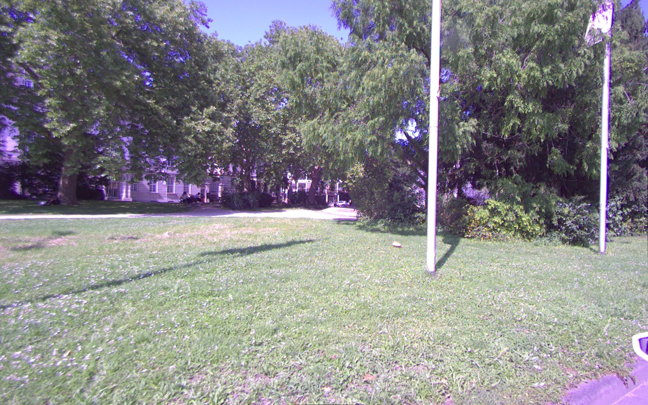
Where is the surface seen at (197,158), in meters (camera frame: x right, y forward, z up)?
(-8.74, 22.49, 3.01)

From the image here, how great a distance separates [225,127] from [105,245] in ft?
62.1

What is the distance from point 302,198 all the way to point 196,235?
112 ft

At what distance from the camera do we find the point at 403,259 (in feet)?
23.1

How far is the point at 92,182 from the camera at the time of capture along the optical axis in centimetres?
3322

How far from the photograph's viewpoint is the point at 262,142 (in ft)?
112

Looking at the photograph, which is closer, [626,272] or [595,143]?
[626,272]

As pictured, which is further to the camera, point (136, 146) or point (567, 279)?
point (136, 146)

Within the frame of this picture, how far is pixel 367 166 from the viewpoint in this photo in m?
41.8

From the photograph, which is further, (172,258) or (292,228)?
(292,228)

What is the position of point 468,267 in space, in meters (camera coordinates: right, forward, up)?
(2.69, 6.28, -1.14)

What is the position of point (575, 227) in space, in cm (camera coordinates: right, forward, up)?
(802, 1070, -71)

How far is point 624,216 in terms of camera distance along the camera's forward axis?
16522mm

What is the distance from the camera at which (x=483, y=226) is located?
11.4 metres

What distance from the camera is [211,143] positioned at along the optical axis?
22965 millimetres

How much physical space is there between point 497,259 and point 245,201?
25376mm

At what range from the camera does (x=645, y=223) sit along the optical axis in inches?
654

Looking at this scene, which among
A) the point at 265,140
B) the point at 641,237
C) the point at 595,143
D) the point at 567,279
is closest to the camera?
the point at 567,279

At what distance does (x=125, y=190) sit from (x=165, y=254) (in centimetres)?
5862

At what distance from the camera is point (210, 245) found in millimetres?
7382

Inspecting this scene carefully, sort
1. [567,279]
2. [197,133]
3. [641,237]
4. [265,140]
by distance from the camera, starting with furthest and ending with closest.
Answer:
1. [265,140]
2. [197,133]
3. [641,237]
4. [567,279]

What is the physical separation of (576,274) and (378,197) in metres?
9.99

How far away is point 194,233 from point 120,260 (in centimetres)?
398
